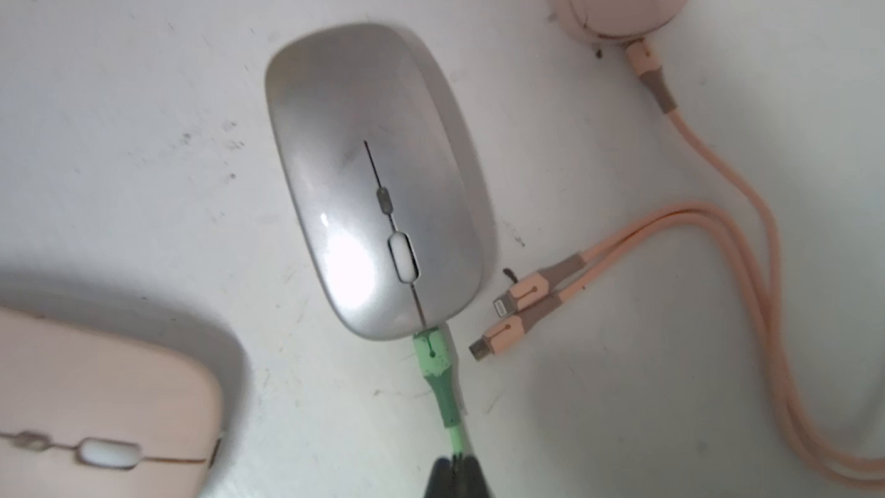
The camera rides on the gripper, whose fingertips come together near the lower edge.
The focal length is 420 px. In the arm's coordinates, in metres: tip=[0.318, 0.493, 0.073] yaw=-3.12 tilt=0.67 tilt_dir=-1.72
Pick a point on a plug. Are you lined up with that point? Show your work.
Plug: at (434, 357)
Spot straight below the gripper: (435, 423)
Gap right in the picture ≈ -0.002 m
Gap up in the picture ≈ 0.022 m
Picture right, in the arm's axes = (cos(yaw), sin(yaw)) = (cos(-3.12), sin(-3.12)) = (-1.000, -0.022)
Picture up, in the arm's axes = (-sin(yaw), cos(yaw)) = (0.022, -1.000)
Move = gap right × picture right + gap up × picture up = -0.002 × (-1.000, -0.022) + 0.022 × (0.022, -1.000) = (0.002, -0.022) m
Target = tip + move = (0.318, 0.493) + (0.002, -0.022) = (0.320, 0.471) m
Distance to move = √(0.002² + (-0.022)²) = 0.022 m
Lined up (within 0.02 m)? 0.022 ≥ 0.02, so no
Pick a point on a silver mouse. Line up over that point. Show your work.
Silver mouse: at (378, 180)
Spot straight below the gripper: (435, 423)
Gap right in the picture ≈ -0.023 m
Gap up in the picture ≈ 0.078 m
Picture right, in the arm's axes = (cos(yaw), sin(yaw)) = (cos(-3.12), sin(-3.12)) = (-1.000, -0.022)
Picture up, in the arm's axes = (-sin(yaw), cos(yaw)) = (0.022, -1.000)
Move = gap right × picture right + gap up × picture up = -0.023 × (-1.000, -0.022) + 0.078 × (0.022, -1.000) = (0.025, -0.077) m
Target = tip + move = (0.318, 0.493) + (0.025, -0.077) = (0.343, 0.416) m
Distance to move = √(0.025² + (-0.077)²) = 0.081 m
Lined up to begin with (within 0.02 m)? 0.081 ≥ 0.02, so no
